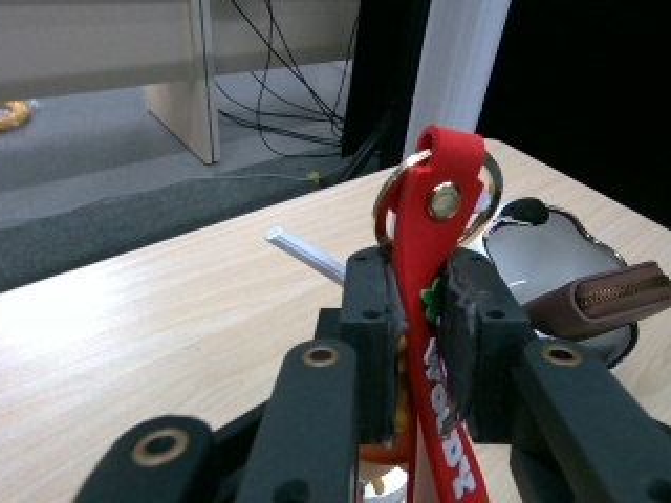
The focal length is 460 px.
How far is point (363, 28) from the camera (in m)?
1.412
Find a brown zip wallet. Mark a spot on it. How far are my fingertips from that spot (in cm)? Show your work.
Where the fingertips would meet: pixel (418, 281), depth ~ 11.4 cm
Brown zip wallet: pixel (613, 298), depth ~ 23.3 cm
Ahead = object depth - fingertip depth = 23.3 - 11.4 = 11.9 cm
Right of the fingertips ~ 11.0 cm
Down from the fingertips ~ 1.7 cm
Straight-line distance = sqrt(ahead**2 + right**2 + down**2) = sqrt(11.9**2 + 11.0**2 + 1.7**2) = 16.3 cm
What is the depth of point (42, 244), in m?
1.278
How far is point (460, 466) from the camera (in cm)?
8.9
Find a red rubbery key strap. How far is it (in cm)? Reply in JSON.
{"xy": [426, 235], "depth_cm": 10.0}
